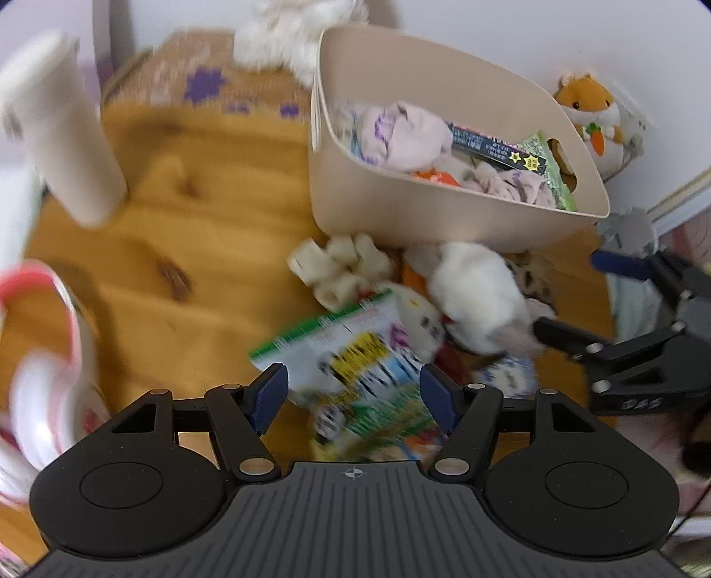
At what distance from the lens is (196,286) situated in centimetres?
25.4

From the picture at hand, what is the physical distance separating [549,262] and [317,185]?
0.846 ft

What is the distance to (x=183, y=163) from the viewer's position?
285 millimetres

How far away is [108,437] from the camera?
5.8 centimetres

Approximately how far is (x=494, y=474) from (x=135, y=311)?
0.276m

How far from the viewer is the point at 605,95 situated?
0.333 meters

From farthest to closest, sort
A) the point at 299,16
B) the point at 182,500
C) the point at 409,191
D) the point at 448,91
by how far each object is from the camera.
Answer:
the point at 448,91, the point at 299,16, the point at 409,191, the point at 182,500

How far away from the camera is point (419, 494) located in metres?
0.053

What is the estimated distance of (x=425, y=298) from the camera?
258 millimetres

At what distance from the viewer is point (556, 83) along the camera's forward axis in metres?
0.390

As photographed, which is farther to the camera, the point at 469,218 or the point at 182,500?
the point at 469,218

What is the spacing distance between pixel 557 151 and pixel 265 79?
0.377 m

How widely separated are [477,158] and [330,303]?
236 millimetres

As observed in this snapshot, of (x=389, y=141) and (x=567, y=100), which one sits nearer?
(x=389, y=141)

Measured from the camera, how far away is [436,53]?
0.926 feet

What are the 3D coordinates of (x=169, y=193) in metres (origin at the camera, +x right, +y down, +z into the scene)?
(-0.178, -0.094, 0.271)

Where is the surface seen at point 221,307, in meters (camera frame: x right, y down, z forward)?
(-0.109, 0.012, 0.255)

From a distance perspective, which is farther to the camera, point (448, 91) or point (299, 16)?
point (448, 91)

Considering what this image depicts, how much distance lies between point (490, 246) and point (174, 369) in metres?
0.303

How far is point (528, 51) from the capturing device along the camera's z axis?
1.163 ft

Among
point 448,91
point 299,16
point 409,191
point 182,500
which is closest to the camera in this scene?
point 182,500

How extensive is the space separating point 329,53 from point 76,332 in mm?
322

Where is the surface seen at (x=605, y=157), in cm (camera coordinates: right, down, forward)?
(39.4, -21.4, 38.3)
